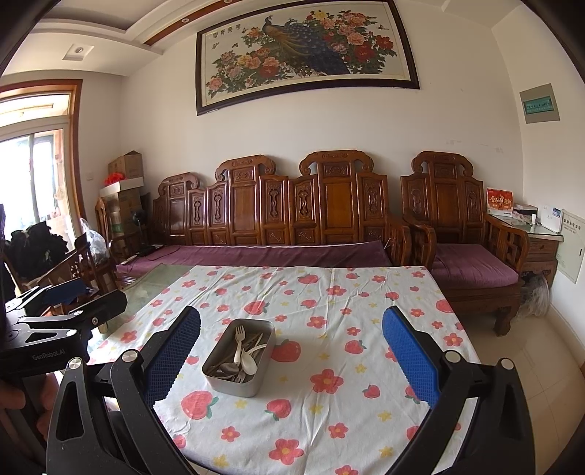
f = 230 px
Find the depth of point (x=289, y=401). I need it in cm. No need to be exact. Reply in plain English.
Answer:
Point (x=289, y=401) has a depth from the camera of 37 cm.
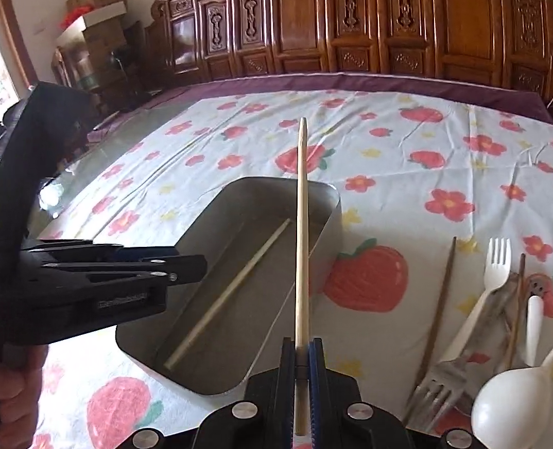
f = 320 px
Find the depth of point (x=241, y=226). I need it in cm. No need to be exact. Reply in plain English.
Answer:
Point (x=241, y=226) has a depth from the camera of 35 cm.
